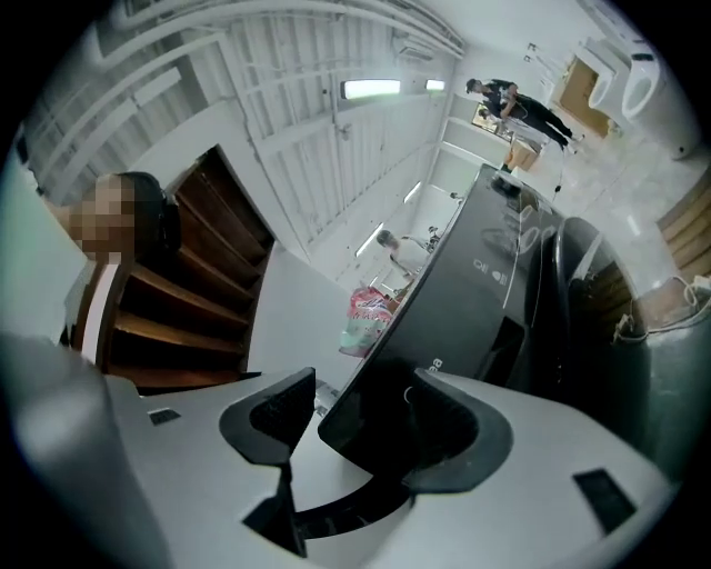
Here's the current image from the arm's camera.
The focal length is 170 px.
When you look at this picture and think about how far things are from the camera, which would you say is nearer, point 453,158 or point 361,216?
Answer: Point 361,216
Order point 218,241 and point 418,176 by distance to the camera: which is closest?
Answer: Point 218,241
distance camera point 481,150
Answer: Around 3.83 meters
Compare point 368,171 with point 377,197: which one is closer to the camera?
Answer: Point 368,171
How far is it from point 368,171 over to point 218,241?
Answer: Around 3.06 meters
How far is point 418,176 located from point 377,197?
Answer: Around 2.94 meters
